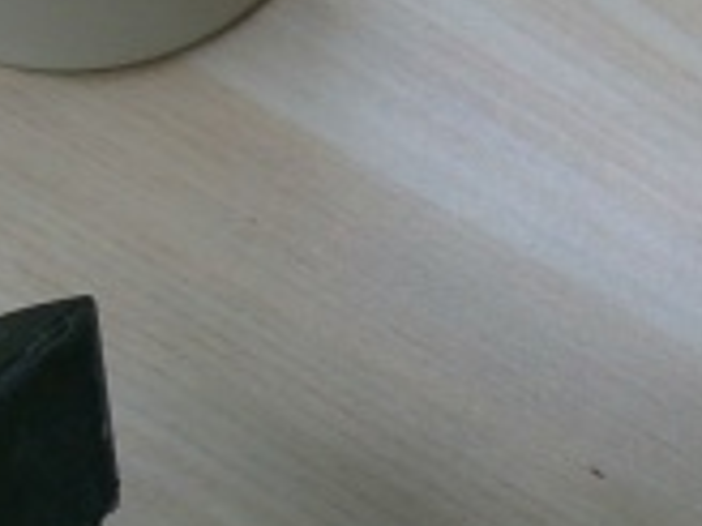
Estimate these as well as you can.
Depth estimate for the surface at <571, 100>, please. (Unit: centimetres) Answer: 14.7
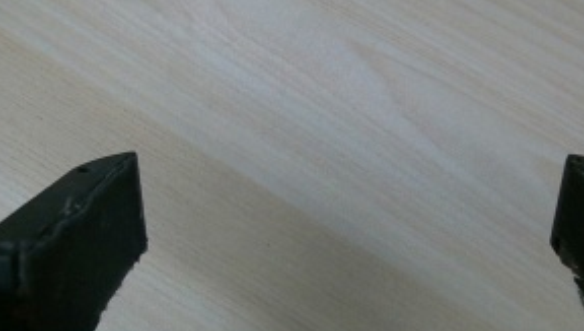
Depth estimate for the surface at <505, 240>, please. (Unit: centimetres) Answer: 16.4
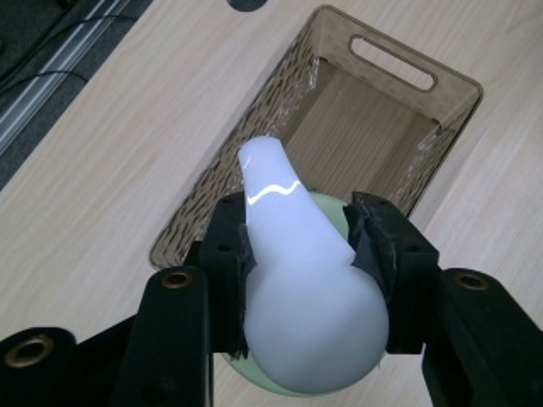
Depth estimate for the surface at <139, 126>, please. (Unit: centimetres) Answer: 38.4
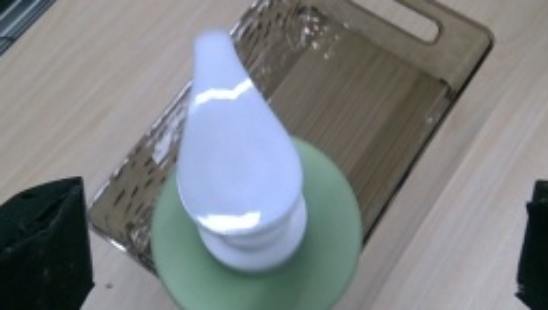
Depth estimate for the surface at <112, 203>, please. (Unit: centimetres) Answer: 30.8
